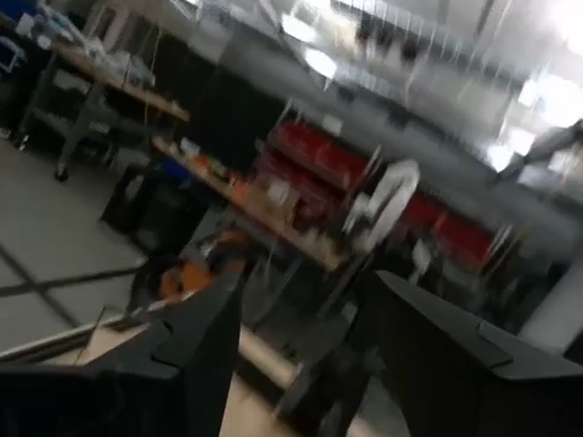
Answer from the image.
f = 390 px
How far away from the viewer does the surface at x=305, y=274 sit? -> Maybe 364.2 cm.
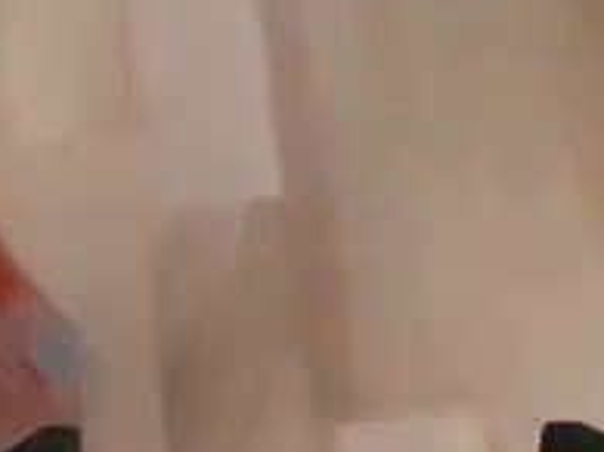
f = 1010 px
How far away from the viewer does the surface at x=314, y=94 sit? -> Maybe 35.3 cm.
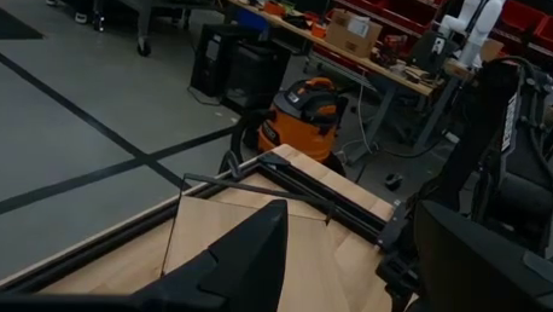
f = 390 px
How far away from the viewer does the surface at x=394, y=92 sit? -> Maybe 301.3 cm.
